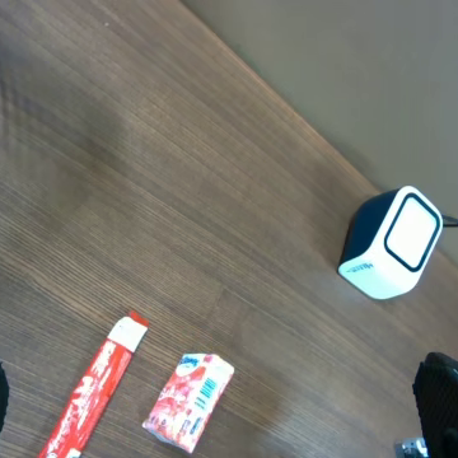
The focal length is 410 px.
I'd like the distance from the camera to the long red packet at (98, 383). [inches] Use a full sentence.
The camera is separated from the long red packet at (98, 383) by 13.1 inches.
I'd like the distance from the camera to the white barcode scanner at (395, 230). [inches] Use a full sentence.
The camera is separated from the white barcode scanner at (395, 230) by 19.3 inches.
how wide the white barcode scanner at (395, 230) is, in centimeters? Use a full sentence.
The white barcode scanner at (395, 230) has a width of 13.8 centimeters.
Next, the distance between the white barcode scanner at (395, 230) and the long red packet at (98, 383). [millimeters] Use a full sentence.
distance from the white barcode scanner at (395, 230) to the long red packet at (98, 383) is roughly 369 millimeters
